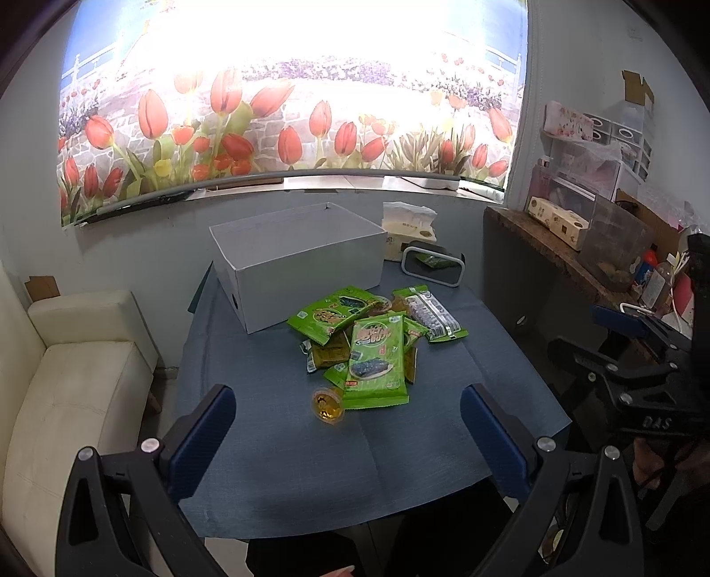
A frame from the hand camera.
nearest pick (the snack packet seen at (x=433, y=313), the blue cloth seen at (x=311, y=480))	The blue cloth.
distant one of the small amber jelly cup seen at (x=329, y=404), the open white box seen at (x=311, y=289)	The open white box.
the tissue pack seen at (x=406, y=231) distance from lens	60.7 centimetres.
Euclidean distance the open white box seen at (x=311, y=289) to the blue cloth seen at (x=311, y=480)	29.6 centimetres.
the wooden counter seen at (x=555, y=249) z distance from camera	57.4 centimetres.
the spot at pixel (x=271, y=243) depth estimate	57.3 centimetres.
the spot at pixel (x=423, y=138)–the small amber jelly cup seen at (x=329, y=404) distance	72.8 centimetres.
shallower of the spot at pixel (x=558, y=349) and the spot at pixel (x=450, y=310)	The spot at pixel (x=558, y=349).
